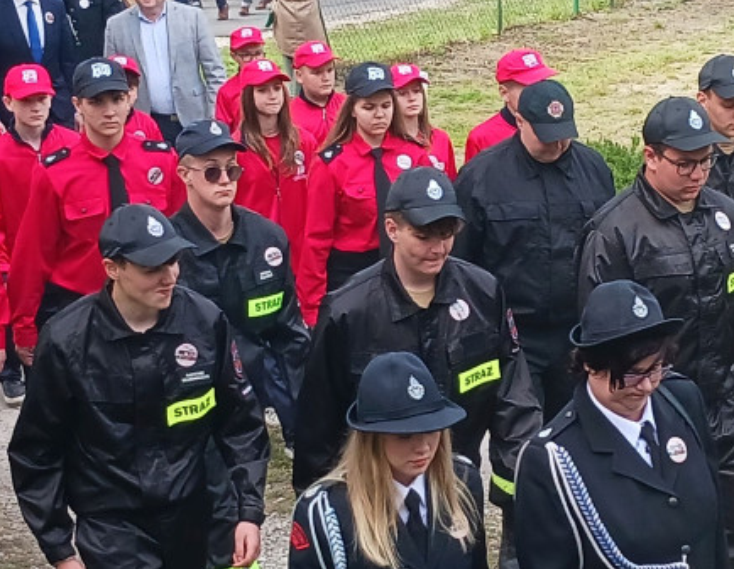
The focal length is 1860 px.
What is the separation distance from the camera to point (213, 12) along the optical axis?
85.0ft

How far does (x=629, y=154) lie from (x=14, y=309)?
222 inches

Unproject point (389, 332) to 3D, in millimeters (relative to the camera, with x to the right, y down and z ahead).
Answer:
(79, 167, 6424)

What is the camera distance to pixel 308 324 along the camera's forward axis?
8.77 metres

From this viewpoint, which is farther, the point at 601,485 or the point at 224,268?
the point at 224,268

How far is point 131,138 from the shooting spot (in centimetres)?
867

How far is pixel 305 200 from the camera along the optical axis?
28.7 feet

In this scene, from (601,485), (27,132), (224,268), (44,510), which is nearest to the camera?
(601,485)

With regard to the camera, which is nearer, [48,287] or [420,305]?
[420,305]

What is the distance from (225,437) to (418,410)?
1.56 metres

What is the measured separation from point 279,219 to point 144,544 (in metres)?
3.33

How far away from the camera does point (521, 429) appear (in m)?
6.83

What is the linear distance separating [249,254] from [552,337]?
4.40ft

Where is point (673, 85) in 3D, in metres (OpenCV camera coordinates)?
(3.02, -1.95, 18.31)

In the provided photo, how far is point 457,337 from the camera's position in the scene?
6572 mm

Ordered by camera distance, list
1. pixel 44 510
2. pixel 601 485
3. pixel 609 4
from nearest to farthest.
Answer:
1. pixel 601 485
2. pixel 44 510
3. pixel 609 4

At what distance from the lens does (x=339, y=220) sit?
8.51 m

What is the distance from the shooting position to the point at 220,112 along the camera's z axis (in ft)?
34.1

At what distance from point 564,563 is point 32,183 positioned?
4.20 meters

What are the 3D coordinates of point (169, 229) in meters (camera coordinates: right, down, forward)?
(-0.62, -0.17, 5.92)

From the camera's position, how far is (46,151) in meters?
8.62

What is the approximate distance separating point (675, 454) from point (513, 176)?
2837 millimetres

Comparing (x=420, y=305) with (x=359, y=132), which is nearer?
(x=420, y=305)
